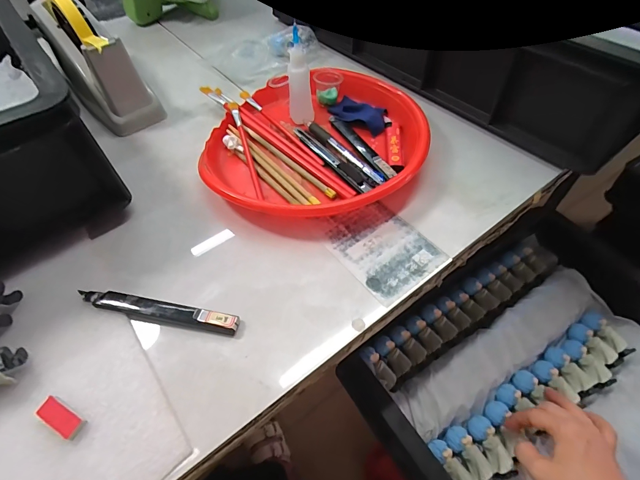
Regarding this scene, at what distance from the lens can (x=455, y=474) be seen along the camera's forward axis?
37.2 centimetres

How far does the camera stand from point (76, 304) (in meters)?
0.294

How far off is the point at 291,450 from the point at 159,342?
2.319 feet

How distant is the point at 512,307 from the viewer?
482mm

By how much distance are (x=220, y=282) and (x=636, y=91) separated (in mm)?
405

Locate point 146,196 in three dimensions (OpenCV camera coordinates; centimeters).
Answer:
(-18.4, -4.6, 37.0)

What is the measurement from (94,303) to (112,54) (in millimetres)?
290

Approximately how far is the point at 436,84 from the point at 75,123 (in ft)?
1.338

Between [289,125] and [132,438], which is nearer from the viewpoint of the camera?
[132,438]

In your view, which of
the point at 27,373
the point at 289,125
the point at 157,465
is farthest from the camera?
the point at 289,125

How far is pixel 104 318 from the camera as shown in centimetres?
28.6

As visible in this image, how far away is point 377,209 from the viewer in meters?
0.358

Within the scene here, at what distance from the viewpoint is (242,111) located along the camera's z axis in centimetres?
43.6

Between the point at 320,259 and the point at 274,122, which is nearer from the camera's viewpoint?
the point at 320,259

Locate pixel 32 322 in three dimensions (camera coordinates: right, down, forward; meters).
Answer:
(-0.238, 0.068, 0.290)

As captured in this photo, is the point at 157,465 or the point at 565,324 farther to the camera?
the point at 565,324

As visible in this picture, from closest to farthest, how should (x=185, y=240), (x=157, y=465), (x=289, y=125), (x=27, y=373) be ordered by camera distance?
(x=157, y=465) < (x=27, y=373) < (x=185, y=240) < (x=289, y=125)

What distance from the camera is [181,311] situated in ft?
0.955

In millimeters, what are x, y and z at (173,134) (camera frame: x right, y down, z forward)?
(-188, -136, 450)

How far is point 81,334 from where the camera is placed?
0.279 m

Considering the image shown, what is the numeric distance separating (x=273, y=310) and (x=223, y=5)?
0.695 metres

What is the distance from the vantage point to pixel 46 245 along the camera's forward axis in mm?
328

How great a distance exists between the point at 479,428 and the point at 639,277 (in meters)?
0.318
